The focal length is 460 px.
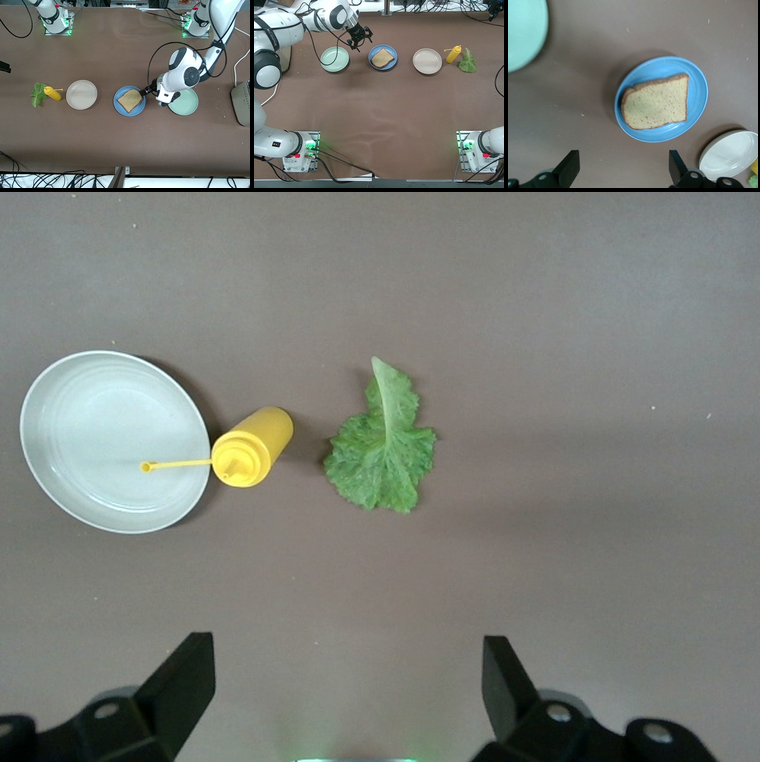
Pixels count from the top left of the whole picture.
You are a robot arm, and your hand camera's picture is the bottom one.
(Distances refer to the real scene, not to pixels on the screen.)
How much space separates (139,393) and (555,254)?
1.480 ft

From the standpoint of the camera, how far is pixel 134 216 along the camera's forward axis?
44.0 cm

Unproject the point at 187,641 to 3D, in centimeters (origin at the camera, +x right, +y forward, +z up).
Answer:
(-6.0, 14.0, -5.0)

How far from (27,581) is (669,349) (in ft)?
2.585

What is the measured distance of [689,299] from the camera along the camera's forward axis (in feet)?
1.536

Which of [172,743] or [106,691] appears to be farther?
[106,691]

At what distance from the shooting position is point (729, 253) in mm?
456

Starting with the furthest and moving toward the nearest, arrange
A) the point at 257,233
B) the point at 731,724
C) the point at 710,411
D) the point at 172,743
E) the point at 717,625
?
the point at 731,724 → the point at 717,625 → the point at 710,411 → the point at 257,233 → the point at 172,743

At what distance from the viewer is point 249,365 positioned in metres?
0.483

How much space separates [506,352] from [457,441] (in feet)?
0.346

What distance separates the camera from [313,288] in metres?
0.462

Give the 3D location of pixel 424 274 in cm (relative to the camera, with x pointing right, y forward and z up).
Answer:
(4.2, 45.9, 20.5)

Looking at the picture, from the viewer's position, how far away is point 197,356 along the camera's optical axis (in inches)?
18.91

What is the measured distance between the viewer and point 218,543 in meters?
0.544

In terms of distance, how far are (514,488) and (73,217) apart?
52.9 cm

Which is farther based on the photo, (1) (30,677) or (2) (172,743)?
(1) (30,677)

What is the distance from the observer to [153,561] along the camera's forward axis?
550mm

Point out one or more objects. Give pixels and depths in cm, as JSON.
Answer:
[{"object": "lettuce", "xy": [382, 445], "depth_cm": 49.0}]
